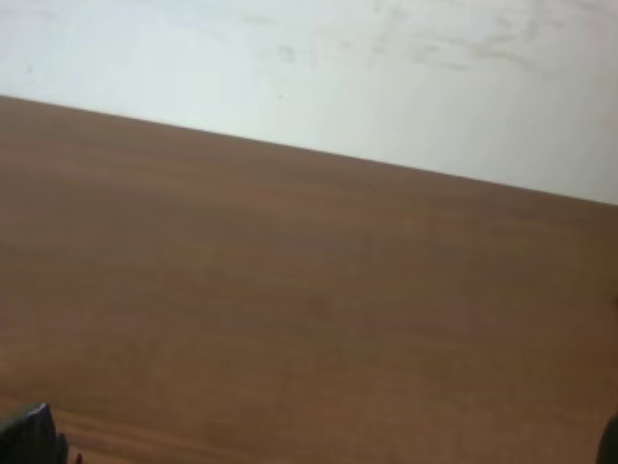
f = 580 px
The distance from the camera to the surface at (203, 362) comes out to 339mm.
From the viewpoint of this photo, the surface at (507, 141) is 599mm away.
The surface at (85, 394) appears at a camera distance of 308mm.
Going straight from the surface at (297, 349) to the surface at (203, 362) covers 57mm.
